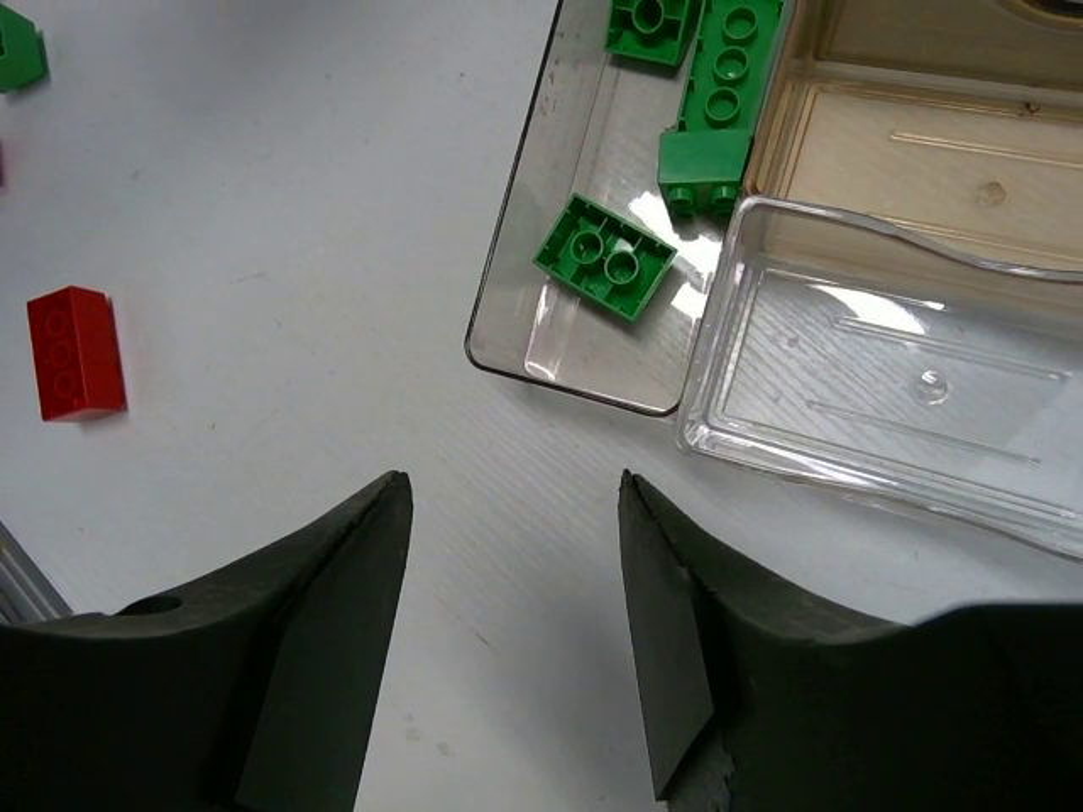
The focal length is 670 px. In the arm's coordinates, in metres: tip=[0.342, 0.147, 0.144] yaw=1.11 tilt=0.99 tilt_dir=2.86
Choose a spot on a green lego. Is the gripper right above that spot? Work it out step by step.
Green lego: at (596, 252)
Going straight down, the gripper lands at: (611, 481)
Gap right in the picture ≈ -0.003 m
Gap up in the picture ≈ 0.091 m
Picture right, in the arm's axes = (cos(yaw), sin(yaw)) = (cos(1.11), sin(1.11)) = (0.445, 0.896)
Picture up, in the arm's axes = (-sin(yaw), cos(yaw)) = (-0.896, 0.445)
Move = gap right * picture right + gap up * picture up = -0.003 * (0.445, 0.896) + 0.091 * (-0.896, 0.445) = (-0.083, 0.038) m
New position = tip + move = (0.342, 0.147) + (-0.083, 0.038) = (0.259, 0.185) m
Distance to move = sqrt((-0.083)^2 + 0.038^2) = 0.091 m
Lined up (within 0.02 m)? 0.091 >= 0.02, so no
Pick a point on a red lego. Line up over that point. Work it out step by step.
Red lego: at (73, 329)
Going straight down, the gripper lands at: (611, 481)
Gap right in the picture ≈ -0.268 m
Gap up in the picture ≈ 0.074 m
Picture right, in the arm's axes = (cos(yaw), sin(yaw)) = (cos(1.11), sin(1.11)) = (0.445, 0.896)
Picture up, in the arm's axes = (-sin(yaw), cos(yaw)) = (-0.896, 0.445)
Move = gap right * picture right + gap up * picture up = -0.268 * (0.445, 0.896) + 0.074 * (-0.896, 0.445) = (-0.186, -0.207) m
New position = tip + move = (0.342, 0.147) + (-0.186, -0.207) = (0.156, -0.060) m
Distance to move = sqrt((-0.186)^2 + (-0.207)^2) = 0.278 m
Already lined up (within 0.02 m)? 0.278 >= 0.02, so no
